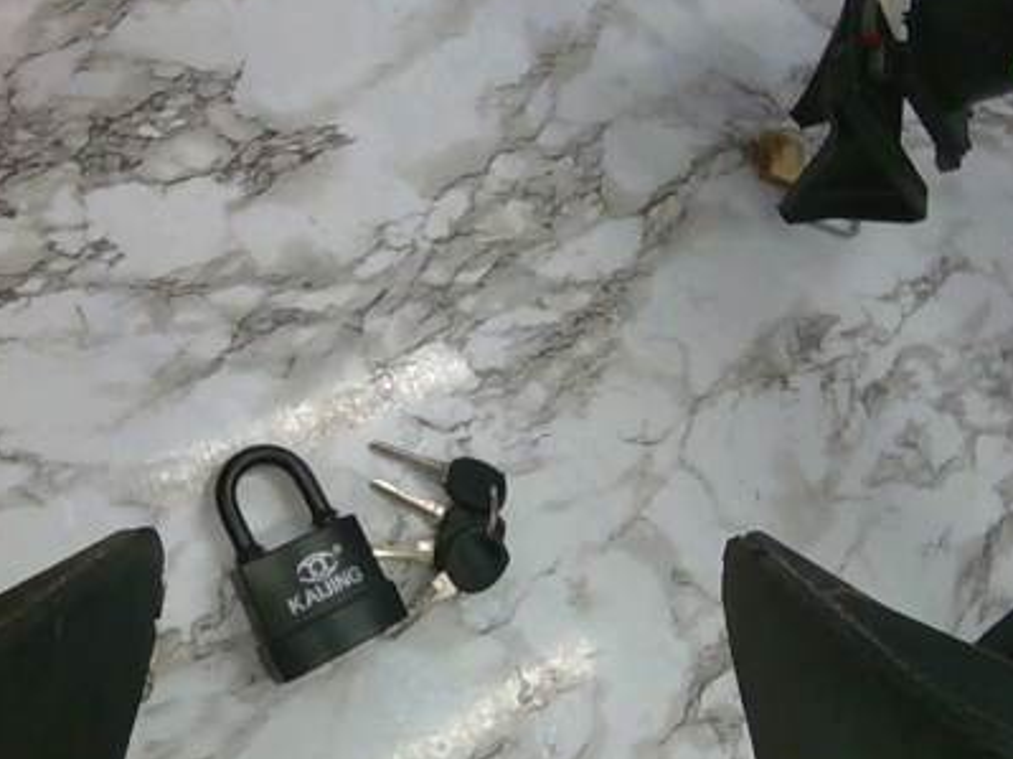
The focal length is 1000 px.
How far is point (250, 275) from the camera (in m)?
0.421
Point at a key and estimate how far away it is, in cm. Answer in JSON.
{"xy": [470, 481], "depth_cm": 43.7}
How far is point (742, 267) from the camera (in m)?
0.560
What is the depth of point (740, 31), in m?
0.604
